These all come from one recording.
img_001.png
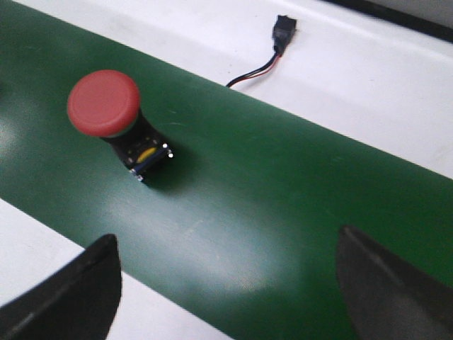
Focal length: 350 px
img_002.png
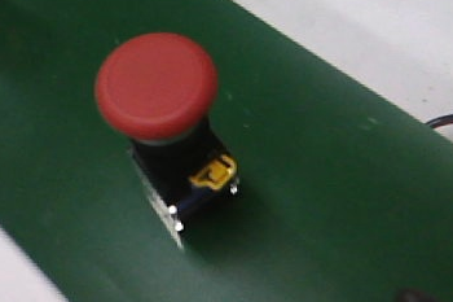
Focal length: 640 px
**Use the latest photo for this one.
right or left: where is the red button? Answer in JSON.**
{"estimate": "left"}

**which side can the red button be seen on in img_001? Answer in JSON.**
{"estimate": "left"}

